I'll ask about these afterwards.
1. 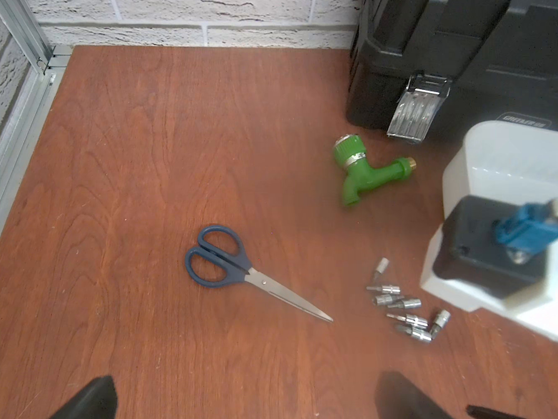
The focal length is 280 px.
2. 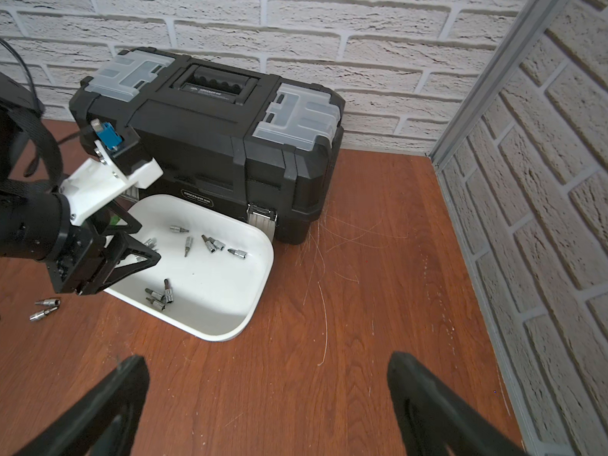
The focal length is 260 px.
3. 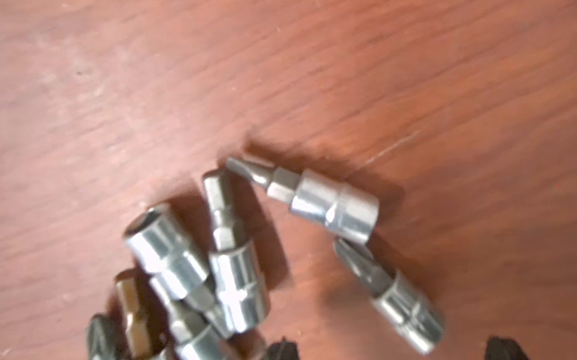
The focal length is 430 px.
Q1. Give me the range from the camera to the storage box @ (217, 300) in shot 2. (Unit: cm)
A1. ~38.2 centimeters.

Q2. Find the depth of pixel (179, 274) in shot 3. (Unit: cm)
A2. ~10.7 centimeters.

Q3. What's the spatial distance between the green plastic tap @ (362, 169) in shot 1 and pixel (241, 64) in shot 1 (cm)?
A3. ~26.6 centimeters.

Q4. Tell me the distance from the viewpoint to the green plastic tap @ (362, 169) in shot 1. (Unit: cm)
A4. ~36.3 centimeters.

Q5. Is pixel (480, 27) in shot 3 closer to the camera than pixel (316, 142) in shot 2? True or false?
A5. True.

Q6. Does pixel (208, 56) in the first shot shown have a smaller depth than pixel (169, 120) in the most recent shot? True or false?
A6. False.

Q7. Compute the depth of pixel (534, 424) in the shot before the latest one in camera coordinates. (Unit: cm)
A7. ~40.6 centimeters.

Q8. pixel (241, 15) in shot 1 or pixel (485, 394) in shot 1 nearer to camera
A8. Pixel (485, 394) in shot 1.

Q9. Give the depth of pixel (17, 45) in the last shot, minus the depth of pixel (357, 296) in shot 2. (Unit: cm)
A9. -32.9 centimeters.

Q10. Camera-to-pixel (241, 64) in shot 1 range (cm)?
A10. ~47.2 centimeters.

